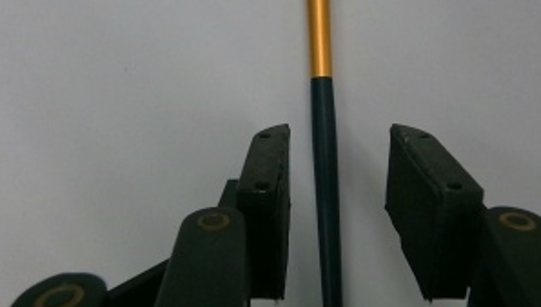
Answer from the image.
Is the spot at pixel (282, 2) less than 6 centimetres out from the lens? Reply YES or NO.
NO
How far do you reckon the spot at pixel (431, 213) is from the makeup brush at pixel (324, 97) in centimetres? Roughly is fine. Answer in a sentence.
The distance of the spot at pixel (431, 213) from the makeup brush at pixel (324, 97) is about 6 centimetres.
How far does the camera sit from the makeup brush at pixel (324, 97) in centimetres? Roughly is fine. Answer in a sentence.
The camera is separated from the makeup brush at pixel (324, 97) by 13 centimetres.
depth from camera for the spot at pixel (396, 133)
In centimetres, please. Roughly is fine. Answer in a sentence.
The camera is separated from the spot at pixel (396, 133) by 9 centimetres.
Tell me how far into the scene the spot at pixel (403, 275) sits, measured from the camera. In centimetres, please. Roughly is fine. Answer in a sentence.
The camera is separated from the spot at pixel (403, 275) by 13 centimetres.
